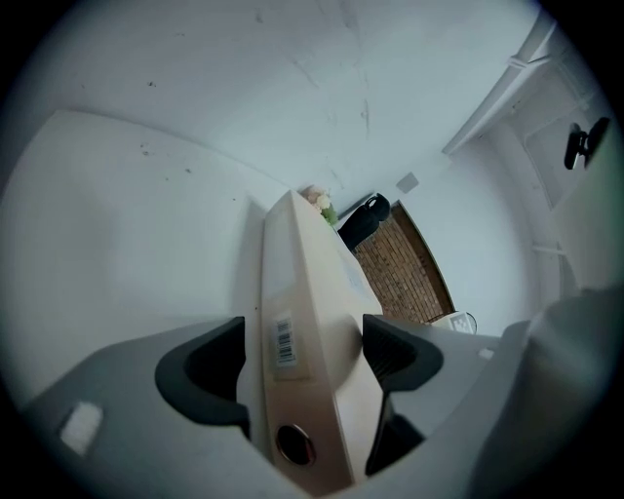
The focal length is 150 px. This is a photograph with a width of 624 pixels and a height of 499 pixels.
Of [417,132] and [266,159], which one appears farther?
[417,132]

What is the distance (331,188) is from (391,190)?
1287 mm

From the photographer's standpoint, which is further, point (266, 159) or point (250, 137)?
point (266, 159)

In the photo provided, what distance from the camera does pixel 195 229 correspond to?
4.41 inches

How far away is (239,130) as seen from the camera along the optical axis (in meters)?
0.186

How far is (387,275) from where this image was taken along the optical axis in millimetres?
1788

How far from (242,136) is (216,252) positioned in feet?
0.685

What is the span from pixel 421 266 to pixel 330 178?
181.6 centimetres

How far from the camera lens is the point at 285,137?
0.824ft

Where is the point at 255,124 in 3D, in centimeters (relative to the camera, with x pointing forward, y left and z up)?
(19.2, 8.4, 20.3)

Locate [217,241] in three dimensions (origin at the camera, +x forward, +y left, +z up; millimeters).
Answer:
(128, 86, 6)

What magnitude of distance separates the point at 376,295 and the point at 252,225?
2.088 meters

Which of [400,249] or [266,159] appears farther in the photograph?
[400,249]

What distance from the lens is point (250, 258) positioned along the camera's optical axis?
15.2 centimetres

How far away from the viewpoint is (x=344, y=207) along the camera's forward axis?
1.114 meters

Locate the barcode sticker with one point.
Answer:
(285,340)

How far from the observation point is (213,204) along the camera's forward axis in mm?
144

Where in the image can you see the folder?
[326, 283]

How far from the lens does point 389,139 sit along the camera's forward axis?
451mm
